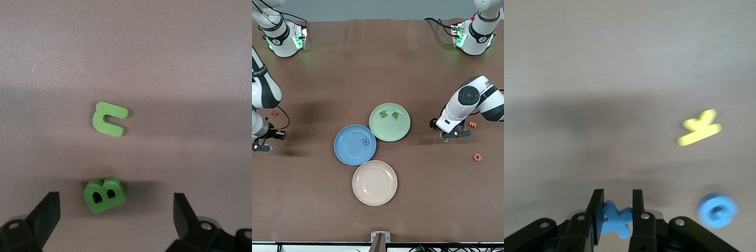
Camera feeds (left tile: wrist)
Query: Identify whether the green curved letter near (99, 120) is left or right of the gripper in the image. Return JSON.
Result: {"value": "left"}
